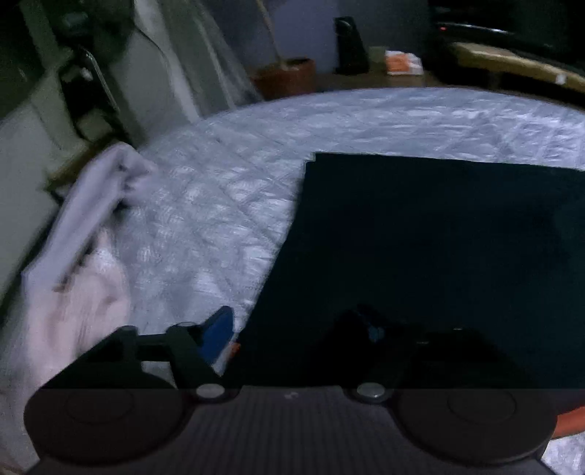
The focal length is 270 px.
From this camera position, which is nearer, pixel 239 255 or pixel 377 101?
pixel 239 255

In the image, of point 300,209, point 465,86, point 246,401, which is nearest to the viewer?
point 246,401

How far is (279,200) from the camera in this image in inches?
9.28

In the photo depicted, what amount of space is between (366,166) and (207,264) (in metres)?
0.163

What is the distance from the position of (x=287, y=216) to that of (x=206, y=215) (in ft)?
0.276

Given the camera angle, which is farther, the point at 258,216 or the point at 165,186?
the point at 165,186

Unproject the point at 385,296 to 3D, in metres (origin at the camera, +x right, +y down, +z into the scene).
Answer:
(0.054, 0.026, 0.154)

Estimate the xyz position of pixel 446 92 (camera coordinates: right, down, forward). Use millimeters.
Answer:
(243, -254, 328)

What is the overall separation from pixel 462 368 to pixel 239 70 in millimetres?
959

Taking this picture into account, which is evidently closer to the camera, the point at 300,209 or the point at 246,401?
the point at 246,401

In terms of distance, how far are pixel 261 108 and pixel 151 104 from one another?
0.585m

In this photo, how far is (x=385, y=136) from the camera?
10.49 inches

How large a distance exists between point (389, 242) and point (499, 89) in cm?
85.6

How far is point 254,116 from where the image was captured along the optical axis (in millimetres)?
400

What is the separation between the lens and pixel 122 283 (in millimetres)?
214

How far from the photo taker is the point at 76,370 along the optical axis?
0.059 meters

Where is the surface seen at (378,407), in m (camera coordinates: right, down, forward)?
(0.020, 0.036, 0.054)

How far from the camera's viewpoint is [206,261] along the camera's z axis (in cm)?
20.9

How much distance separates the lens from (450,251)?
15.9 cm

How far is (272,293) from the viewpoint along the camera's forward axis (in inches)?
6.90

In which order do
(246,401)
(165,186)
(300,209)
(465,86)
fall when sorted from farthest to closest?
(465,86) → (165,186) → (300,209) → (246,401)

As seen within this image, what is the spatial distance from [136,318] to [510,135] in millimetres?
427

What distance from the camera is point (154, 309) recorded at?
0.190m
